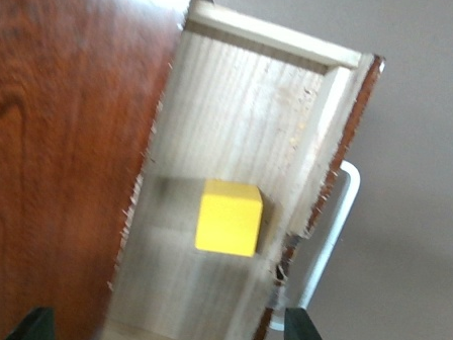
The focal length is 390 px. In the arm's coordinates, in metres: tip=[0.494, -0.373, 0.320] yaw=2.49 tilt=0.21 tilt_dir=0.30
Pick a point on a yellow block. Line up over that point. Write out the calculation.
Yellow block: pixel (231, 204)
Going straight down, the gripper lands at: (205, 201)
Offset right in the image ≈ 0.020 m
Offset up in the image ≈ -0.003 m
Image right, in the arm's axes = (cos(yaw), sin(yaw)) = (cos(2.49), sin(2.49)) = (-0.795, 0.606)
Image up, in the arm's axes = (-sin(yaw), cos(yaw)) = (-0.606, -0.795)
Move = offset right · image right + offset up · image up = 0.020 · (-0.795, 0.606) + (-0.003) · (-0.606, -0.795) = (-0.014, 0.015) m
New position = tip + move = (0.494, -0.373) + (-0.014, 0.015) = (0.480, -0.358) m
Length of the move = √((-0.014)² + 0.015²) = 0.021 m
Lined up before moving (within 0.02 m)? 0.021 ≥ 0.02, so no
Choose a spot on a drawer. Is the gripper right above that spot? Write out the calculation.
Drawer: pixel (265, 98)
Going straight down, the gripper lands at: (205, 201)
Offset right in the image ≈ 0.048 m
Offset up in the image ≈ 0.077 m
Image right, in the arm's axes = (cos(yaw), sin(yaw)) = (cos(2.49), sin(2.49)) = (-0.795, 0.606)
Image up, in the arm's axes = (-sin(yaw), cos(yaw)) = (-0.606, -0.795)
Move = offset right · image right + offset up · image up = 0.048 · (-0.795, 0.606) + 0.077 · (-0.606, -0.795) = (-0.085, -0.032) m
New position = tip + move = (0.494, -0.373) + (-0.085, -0.032) = (0.409, -0.405) m
Length of the move = √((-0.085)² + (-0.032)²) = 0.091 m
Lined up (within 0.02 m)? 0.091 ≥ 0.02, so no
